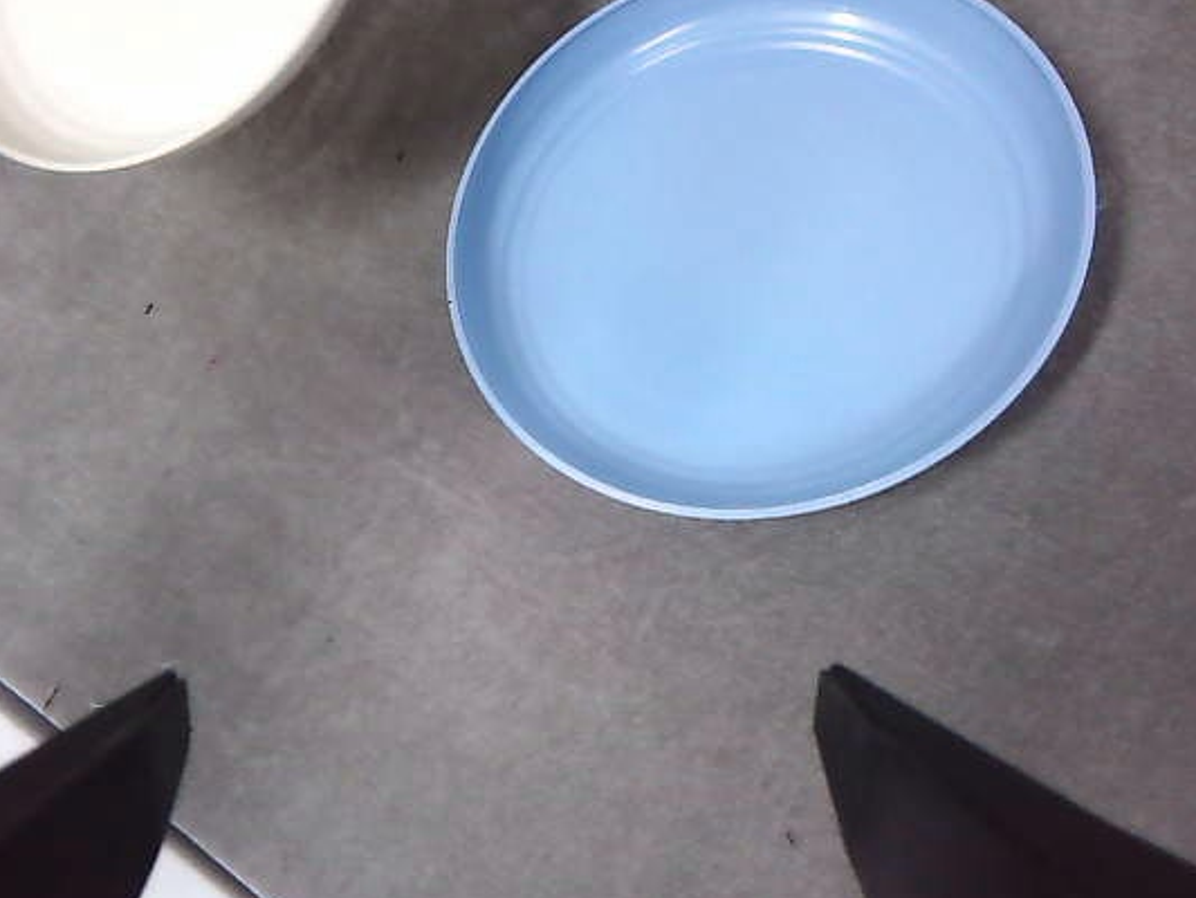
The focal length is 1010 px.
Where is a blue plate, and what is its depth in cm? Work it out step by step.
Pixel: (773, 227)
Opposite edges: (449, 235), (1096, 235)
Size in the image = 1096 − 449 = 647 px
Physical size ≈ 19.9 cm
Distance from the camera = focal length × physical size / size in the image = 1010 × 19.9 / 647 = 31.1 cm
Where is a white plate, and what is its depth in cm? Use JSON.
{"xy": [115, 25], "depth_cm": 38.4}
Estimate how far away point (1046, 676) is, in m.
0.28
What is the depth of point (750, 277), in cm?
33.8
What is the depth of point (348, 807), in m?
0.33
